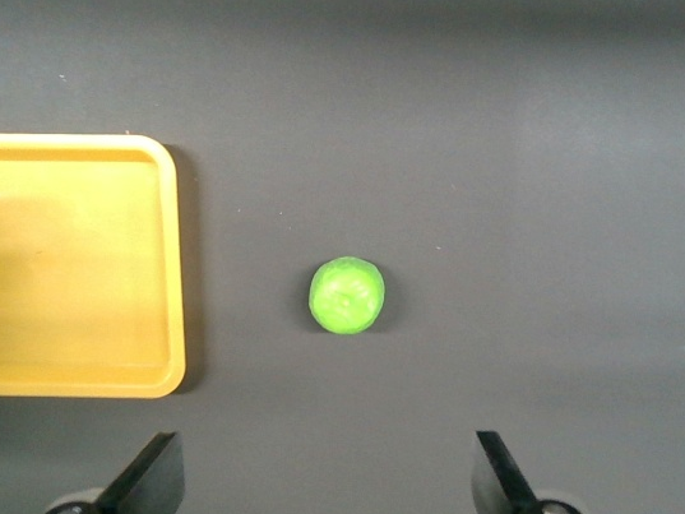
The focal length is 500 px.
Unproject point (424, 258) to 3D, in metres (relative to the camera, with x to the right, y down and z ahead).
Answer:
(0.085, 0.002, 0.513)

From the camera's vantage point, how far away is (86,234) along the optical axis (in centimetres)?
51.7

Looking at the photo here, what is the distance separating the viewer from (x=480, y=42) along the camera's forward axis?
483 mm

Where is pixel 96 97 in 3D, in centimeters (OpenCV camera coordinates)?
(-24.5, -15.9, 49.9)

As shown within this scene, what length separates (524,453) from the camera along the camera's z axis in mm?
540

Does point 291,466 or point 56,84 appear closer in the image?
point 56,84

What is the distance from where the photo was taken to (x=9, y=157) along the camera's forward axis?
1.634 ft

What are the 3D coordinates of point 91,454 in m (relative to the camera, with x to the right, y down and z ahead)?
(-0.284, 0.224, 0.550)

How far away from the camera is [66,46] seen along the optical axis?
493 millimetres

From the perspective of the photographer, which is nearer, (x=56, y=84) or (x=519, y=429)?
(x=56, y=84)

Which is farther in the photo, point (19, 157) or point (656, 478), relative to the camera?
point (656, 478)

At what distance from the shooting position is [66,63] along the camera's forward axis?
49.5 cm

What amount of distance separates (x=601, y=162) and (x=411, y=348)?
27.2cm

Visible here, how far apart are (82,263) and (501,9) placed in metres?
0.495

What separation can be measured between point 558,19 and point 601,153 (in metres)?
0.137

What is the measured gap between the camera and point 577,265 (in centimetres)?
51.0

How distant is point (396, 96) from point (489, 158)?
112 mm

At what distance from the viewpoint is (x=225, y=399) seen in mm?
538

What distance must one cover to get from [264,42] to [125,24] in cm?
13.7

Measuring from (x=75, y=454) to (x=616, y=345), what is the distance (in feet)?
2.007

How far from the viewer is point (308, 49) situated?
1.600 feet
